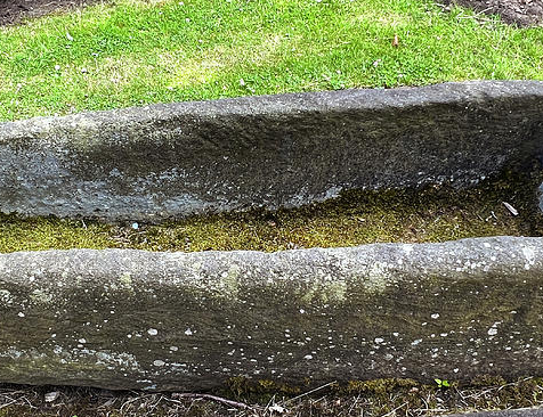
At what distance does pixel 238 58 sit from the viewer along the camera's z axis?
405 centimetres

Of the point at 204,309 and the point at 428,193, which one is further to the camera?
the point at 428,193

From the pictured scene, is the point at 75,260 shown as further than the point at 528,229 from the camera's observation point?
No

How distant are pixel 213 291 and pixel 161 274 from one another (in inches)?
6.1

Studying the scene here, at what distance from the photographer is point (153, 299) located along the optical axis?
6.02 ft

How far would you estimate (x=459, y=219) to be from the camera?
8.90ft

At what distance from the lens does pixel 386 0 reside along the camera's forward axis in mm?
4491

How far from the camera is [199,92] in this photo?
3721 mm

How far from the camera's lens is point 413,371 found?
2116 mm

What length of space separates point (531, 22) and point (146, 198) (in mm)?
2883

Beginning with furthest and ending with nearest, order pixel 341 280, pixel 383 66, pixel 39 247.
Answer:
1. pixel 383 66
2. pixel 39 247
3. pixel 341 280

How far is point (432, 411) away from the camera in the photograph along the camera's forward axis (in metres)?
2.14

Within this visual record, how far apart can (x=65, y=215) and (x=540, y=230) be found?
1963 millimetres

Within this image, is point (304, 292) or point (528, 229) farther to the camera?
point (528, 229)

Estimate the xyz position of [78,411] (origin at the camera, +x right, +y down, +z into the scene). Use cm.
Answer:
(-68, 72, 224)

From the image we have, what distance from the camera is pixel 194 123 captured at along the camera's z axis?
2.49 m

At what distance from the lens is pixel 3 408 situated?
2259mm

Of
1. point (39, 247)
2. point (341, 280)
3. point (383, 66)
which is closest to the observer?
point (341, 280)

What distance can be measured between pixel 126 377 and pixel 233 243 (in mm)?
742

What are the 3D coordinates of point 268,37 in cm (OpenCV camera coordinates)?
(-2, -112, 424)

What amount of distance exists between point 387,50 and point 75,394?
275cm

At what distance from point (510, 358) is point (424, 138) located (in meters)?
0.96

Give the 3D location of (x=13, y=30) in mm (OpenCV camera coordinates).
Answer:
(-1806, -1243, 4550)
